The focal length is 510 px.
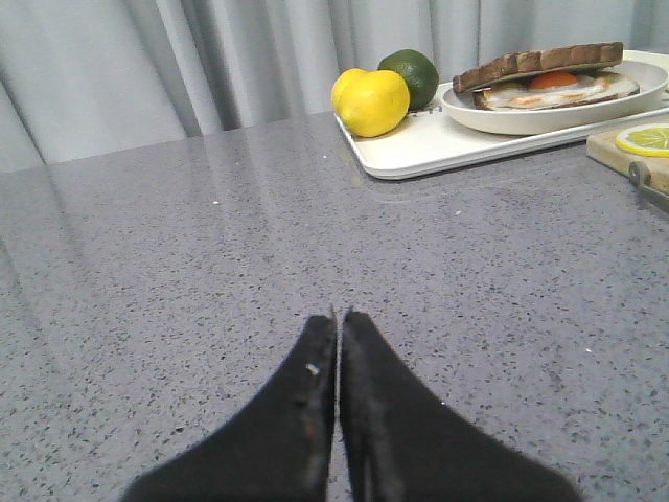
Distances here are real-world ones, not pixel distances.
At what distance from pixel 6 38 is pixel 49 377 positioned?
1.788 feet

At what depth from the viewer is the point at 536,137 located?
0.41 meters

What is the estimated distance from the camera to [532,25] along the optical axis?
742 mm

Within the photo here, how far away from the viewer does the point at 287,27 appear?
685 millimetres

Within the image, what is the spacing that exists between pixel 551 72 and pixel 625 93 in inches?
2.62

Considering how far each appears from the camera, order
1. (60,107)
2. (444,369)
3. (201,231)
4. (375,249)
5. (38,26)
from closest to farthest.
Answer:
1. (444,369)
2. (375,249)
3. (201,231)
4. (38,26)
5. (60,107)

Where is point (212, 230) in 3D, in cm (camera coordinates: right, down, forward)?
(-9.4, 0.2, 39.3)

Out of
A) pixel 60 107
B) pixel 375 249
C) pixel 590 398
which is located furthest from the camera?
pixel 60 107

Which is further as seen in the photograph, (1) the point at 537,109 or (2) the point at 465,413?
(1) the point at 537,109

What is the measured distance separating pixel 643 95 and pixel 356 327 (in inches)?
15.87

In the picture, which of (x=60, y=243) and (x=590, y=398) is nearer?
(x=590, y=398)

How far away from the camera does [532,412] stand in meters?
0.19

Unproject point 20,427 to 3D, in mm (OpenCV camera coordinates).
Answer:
(-141, 89, 231)

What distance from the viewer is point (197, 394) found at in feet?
0.75

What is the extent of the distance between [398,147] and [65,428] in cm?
35.5

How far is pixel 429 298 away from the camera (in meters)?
0.26

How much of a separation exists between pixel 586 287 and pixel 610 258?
0.03m

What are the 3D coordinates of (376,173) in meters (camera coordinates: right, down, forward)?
(0.034, -0.044, 0.415)

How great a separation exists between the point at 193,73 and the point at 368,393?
0.66m

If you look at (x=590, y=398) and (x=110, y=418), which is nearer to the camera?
(x=590, y=398)

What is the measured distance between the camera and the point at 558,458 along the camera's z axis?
0.17 meters

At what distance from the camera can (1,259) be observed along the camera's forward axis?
42.1 cm

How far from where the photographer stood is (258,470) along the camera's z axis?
0.203 feet
